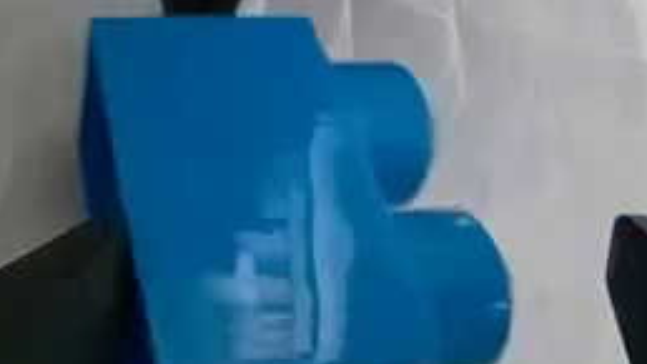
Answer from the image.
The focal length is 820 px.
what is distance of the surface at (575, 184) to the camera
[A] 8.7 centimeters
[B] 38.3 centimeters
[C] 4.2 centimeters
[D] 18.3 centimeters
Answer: D
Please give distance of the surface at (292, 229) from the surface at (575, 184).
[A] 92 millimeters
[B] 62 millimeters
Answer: A
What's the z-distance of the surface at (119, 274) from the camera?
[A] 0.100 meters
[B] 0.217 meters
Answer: A
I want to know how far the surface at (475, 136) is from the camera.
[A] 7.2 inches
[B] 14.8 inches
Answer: A
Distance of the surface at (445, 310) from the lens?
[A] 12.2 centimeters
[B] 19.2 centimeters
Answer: A
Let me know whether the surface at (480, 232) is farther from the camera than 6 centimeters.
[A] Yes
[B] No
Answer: A
